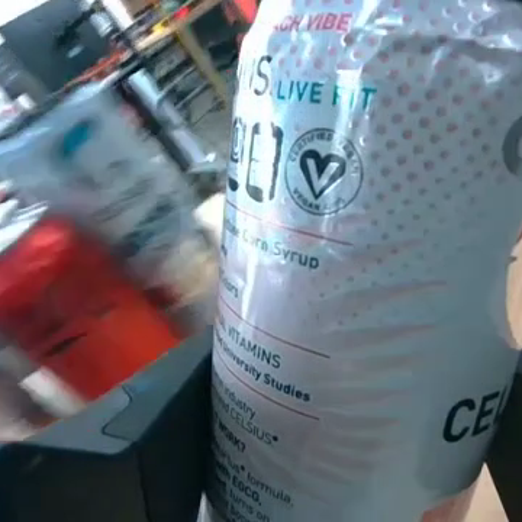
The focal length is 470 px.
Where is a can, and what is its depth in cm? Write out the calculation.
Position in the image: (29, 273)
Endpoints: (13, 342), (92, 237)
Size in pixels = sqrt((92 - 13)^2 + (342 - 237)^2) = 131 px
True size: about 6.1 cm
Depth = focal length * true size / size in pixels = 470 * 6.1 / 131 = 21.9 cm
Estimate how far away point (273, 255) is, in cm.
6.8
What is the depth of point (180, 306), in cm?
27.4
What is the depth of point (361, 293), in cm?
6.5
